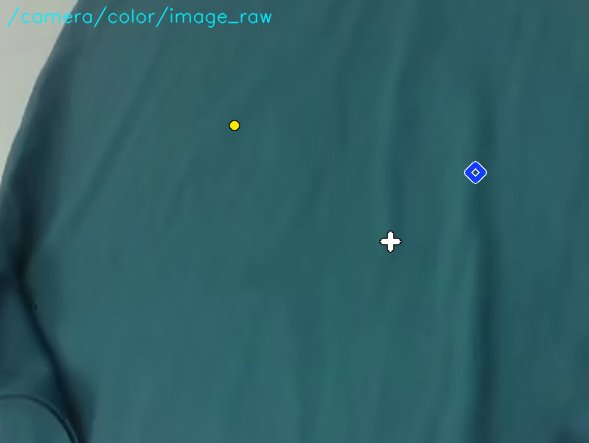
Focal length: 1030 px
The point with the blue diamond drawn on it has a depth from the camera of 38.5 centimetres.
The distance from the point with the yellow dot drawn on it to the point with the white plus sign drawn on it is 13.7 centimetres.
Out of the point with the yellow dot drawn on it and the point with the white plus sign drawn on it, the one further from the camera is the point with the yellow dot drawn on it.
